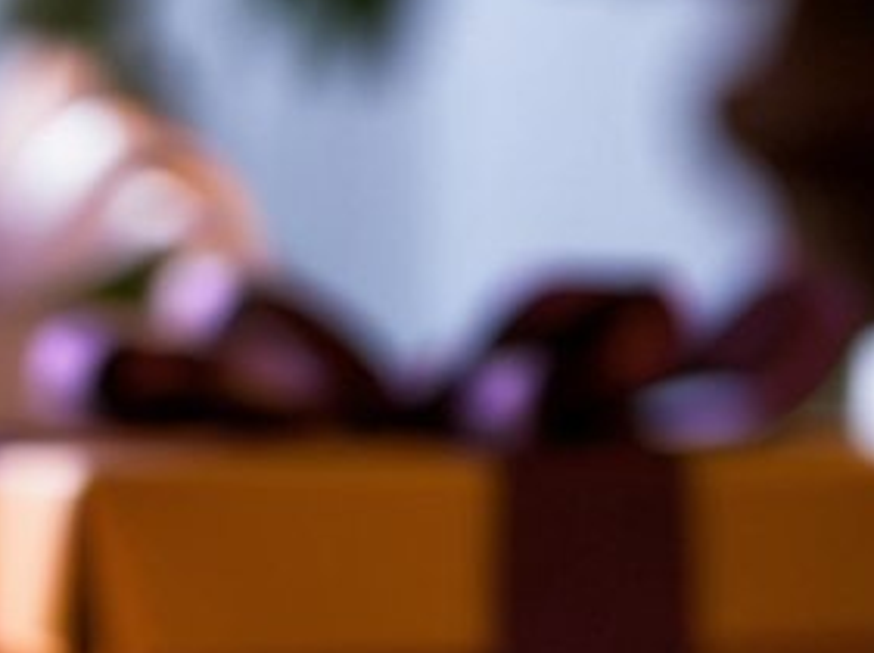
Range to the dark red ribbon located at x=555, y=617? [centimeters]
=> roughly 87.7 centimeters
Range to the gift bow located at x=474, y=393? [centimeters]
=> roughly 90.2 centimeters
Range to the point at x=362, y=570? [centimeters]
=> roughly 86.9 centimeters
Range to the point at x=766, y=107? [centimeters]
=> roughly 137.1 centimeters
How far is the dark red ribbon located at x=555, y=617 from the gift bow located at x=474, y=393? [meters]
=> roughly 0.041 meters
